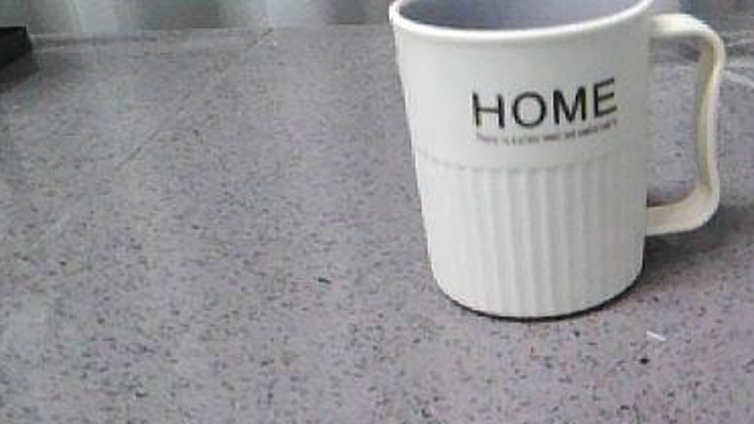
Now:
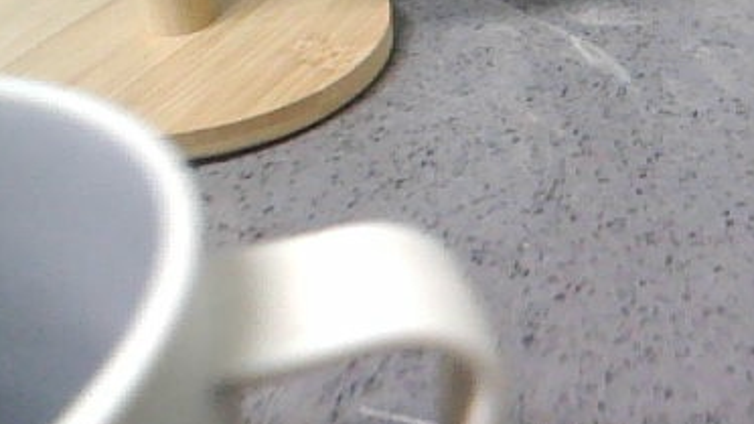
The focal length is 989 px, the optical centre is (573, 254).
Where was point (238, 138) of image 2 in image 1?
hidden
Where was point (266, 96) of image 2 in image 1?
hidden
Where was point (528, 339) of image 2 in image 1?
hidden
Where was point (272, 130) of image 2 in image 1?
hidden
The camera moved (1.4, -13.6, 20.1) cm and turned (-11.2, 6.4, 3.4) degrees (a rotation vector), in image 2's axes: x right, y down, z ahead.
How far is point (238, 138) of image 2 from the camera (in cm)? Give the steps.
In image 1: hidden, so can't triangulate
Depth ≈ 25.1 cm
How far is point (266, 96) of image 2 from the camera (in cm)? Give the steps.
In image 1: hidden, so can't triangulate
Depth ≈ 25.5 cm
